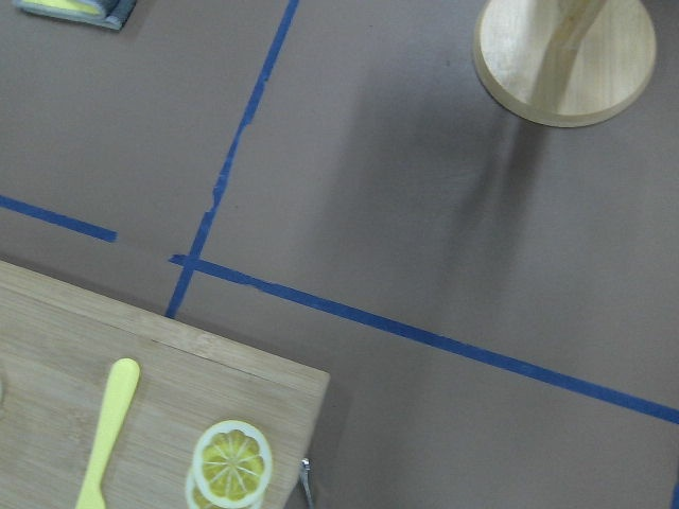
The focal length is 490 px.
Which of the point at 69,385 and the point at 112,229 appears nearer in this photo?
the point at 69,385

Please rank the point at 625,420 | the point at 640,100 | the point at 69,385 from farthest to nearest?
the point at 640,100 > the point at 69,385 > the point at 625,420

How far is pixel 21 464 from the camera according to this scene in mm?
371

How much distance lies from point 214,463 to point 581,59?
0.431 meters

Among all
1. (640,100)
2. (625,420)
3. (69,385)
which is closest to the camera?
(625,420)

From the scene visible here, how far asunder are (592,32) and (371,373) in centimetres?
33.8

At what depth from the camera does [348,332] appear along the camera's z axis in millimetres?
387

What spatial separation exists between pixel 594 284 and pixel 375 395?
19.0 cm

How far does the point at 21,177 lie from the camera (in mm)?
442

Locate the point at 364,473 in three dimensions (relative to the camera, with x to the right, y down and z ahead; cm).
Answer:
(1.7, 16.4, 36.4)

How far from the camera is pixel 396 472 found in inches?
14.27

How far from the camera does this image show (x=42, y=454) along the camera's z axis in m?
0.371

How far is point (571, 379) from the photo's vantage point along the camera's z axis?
36.6 centimetres

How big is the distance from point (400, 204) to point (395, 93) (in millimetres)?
101

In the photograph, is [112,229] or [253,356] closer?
[253,356]

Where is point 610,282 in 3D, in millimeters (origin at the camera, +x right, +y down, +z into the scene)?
(208, 23, 378)

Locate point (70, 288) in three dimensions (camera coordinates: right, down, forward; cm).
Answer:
(-22.1, 2.9, 40.1)

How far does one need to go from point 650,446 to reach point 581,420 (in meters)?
0.050

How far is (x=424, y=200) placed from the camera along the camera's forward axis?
40.5 centimetres

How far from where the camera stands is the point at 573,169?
0.400 metres

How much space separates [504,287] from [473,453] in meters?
0.126

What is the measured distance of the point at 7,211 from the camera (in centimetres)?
43.6
